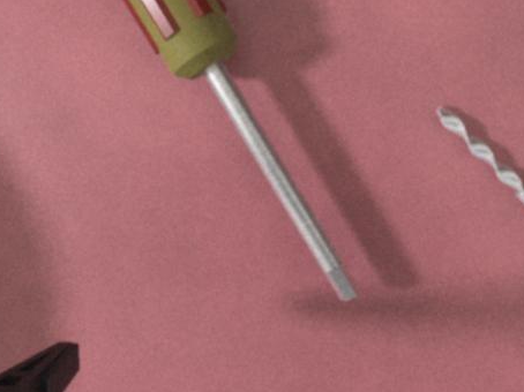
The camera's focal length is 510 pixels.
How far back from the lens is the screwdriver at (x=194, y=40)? 120 millimeters.
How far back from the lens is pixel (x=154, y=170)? 147 millimeters.
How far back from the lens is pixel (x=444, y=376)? 155 millimeters.
